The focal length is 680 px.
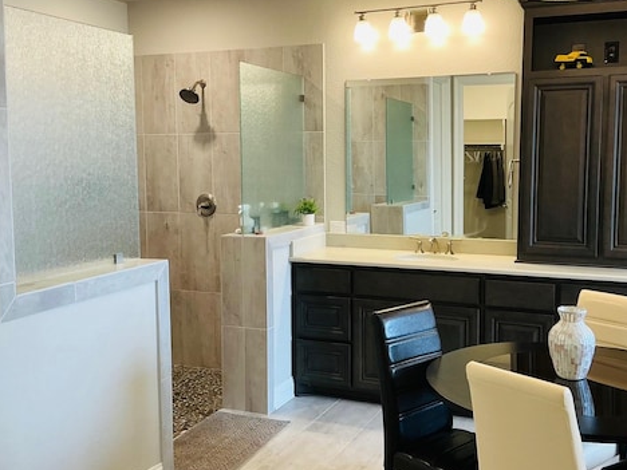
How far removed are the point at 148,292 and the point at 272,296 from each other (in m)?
1.17

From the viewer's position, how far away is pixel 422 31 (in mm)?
4305

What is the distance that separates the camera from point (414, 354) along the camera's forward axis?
8.64 ft

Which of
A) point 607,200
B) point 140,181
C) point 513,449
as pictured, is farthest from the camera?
point 140,181

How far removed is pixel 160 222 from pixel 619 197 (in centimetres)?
322

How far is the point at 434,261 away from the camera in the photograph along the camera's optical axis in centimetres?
409

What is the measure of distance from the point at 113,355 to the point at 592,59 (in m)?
3.04

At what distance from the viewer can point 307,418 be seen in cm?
400

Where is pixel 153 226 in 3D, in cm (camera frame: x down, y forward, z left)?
(-6, 524, 122)

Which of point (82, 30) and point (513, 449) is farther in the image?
point (82, 30)

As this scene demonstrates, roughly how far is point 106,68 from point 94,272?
33.0 inches

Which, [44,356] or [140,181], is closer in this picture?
[44,356]

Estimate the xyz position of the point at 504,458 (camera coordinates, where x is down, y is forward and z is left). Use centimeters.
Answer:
(61, 187, -52)

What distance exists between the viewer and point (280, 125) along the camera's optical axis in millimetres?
4415

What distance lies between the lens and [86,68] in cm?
273

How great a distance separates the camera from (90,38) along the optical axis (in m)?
2.75

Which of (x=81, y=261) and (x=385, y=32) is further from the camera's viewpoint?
(x=385, y=32)

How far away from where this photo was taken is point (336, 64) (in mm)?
4576

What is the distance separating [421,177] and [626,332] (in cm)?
189

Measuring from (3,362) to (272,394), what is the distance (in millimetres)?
2018

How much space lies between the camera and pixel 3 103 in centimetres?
226

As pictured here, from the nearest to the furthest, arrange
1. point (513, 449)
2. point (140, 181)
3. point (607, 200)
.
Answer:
point (513, 449)
point (607, 200)
point (140, 181)

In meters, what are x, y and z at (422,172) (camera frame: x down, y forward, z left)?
(-0.41, 4.42, -0.71)
